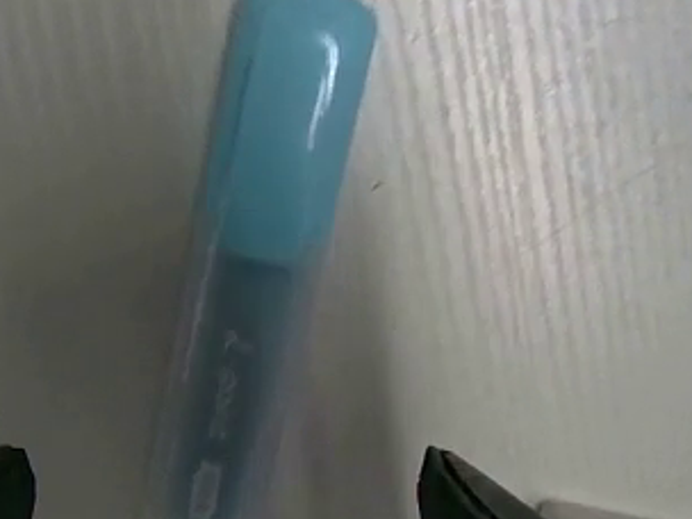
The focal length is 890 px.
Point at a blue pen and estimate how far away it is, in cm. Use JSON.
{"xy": [299, 48], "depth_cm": 14.6}
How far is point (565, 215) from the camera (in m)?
0.165
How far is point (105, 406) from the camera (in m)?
0.180
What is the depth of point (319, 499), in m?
0.184
